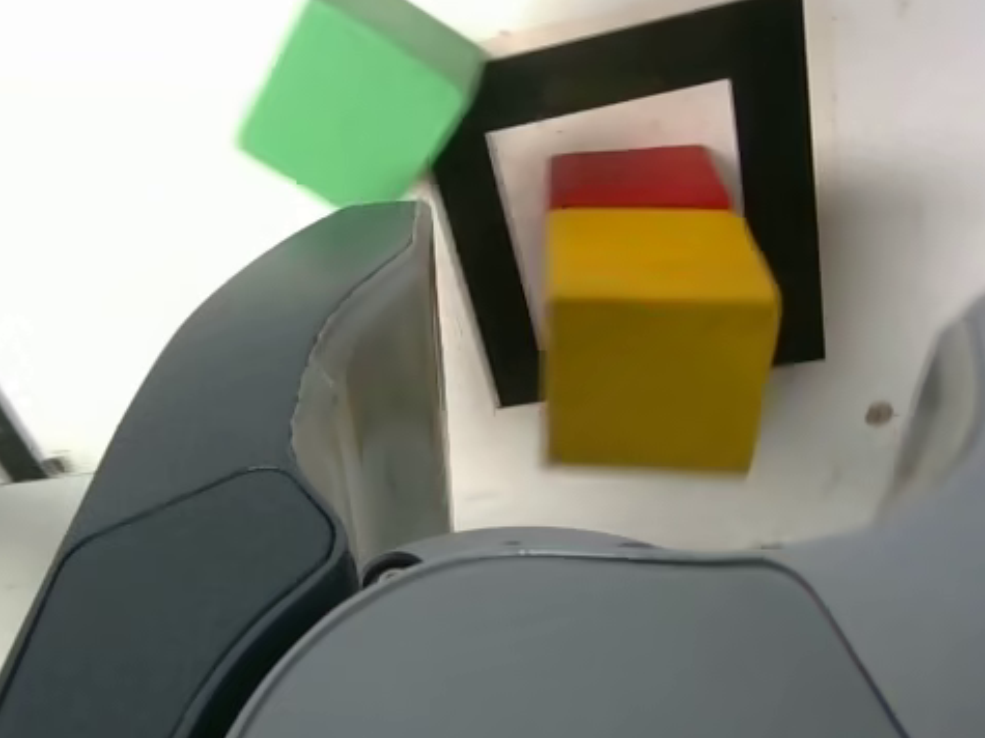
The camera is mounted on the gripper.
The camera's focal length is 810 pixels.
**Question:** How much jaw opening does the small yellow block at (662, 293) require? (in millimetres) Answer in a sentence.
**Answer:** The true width of the small yellow block at (662, 293) is 40 millimetres.

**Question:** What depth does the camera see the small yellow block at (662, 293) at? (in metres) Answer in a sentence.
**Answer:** From the lens, the small yellow block at (662, 293) is about 0.145 metres away.

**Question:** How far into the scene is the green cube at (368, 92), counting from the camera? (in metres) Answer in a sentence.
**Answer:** The camera sees the green cube at (368, 92) at a depth of 0.172 metres.

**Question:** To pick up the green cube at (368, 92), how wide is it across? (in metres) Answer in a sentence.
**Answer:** Width-wise, the green cube at (368, 92) comes in at 0.039 metres.

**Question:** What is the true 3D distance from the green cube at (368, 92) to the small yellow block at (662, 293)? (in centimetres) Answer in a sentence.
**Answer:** The straight-line distance between the green cube at (368, 92) and the small yellow block at (662, 293) is 7.4 centimetres.

